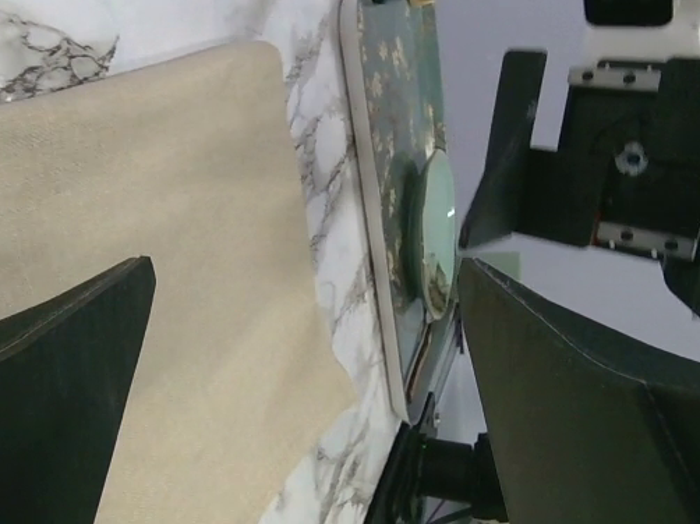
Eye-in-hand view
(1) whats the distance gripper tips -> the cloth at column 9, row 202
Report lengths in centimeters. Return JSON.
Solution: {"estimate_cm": 9.8}
